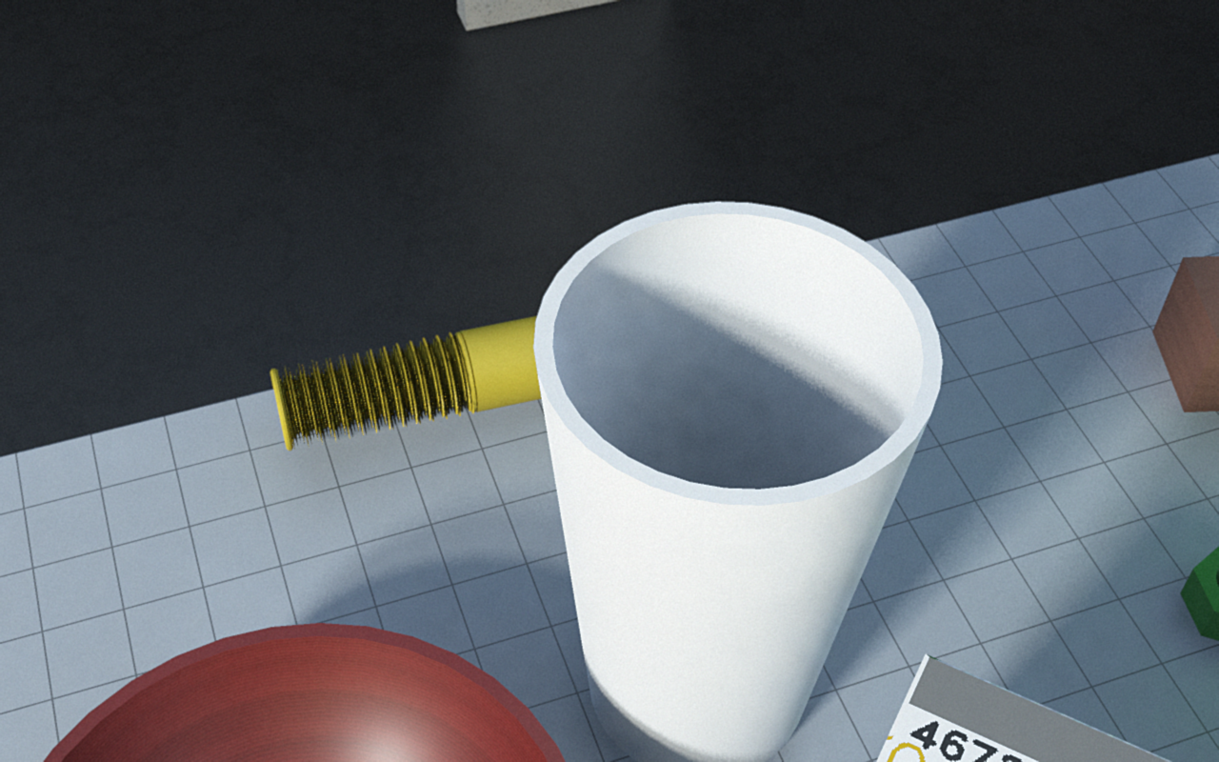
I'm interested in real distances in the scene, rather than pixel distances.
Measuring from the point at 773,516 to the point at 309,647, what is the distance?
11.3 centimetres

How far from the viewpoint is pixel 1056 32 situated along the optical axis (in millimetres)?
1823

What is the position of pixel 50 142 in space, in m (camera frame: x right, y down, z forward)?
(-0.587, -0.251, 1.668)

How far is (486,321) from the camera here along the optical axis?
4.959ft

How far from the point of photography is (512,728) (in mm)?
297

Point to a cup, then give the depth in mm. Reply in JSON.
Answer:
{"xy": [726, 402], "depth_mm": 306}

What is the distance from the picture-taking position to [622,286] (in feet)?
0.911

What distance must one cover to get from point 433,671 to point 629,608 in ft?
0.171

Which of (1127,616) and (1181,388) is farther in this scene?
(1181,388)

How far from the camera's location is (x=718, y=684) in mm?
285

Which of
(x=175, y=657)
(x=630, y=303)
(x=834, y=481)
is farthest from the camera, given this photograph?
(x=175, y=657)

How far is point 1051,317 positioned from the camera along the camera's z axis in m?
0.408

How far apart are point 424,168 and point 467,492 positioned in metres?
1.318

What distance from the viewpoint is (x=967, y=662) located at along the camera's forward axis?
0.341 meters

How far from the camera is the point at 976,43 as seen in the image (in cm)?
180.8

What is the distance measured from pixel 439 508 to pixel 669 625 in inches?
4.26

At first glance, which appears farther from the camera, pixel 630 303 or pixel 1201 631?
pixel 1201 631

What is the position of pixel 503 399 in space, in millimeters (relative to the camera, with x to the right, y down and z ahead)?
(-25, 4, 367)
